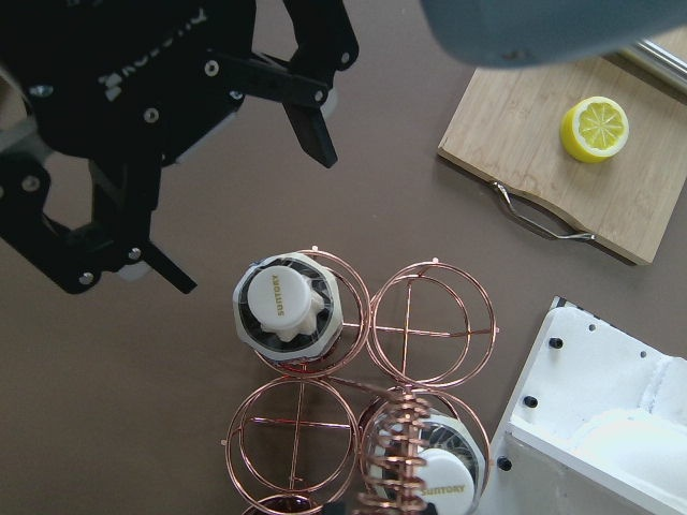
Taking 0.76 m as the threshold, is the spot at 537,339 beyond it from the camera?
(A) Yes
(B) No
(B) No

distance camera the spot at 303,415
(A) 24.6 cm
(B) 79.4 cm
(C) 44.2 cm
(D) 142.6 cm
(C) 44.2 cm

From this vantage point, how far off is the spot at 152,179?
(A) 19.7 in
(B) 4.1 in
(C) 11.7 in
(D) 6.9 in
(D) 6.9 in

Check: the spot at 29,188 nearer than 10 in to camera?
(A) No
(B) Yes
(B) Yes

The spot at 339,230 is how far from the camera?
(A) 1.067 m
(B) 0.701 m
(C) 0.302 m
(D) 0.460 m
(D) 0.460 m

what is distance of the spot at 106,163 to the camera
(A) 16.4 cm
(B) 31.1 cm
(A) 16.4 cm

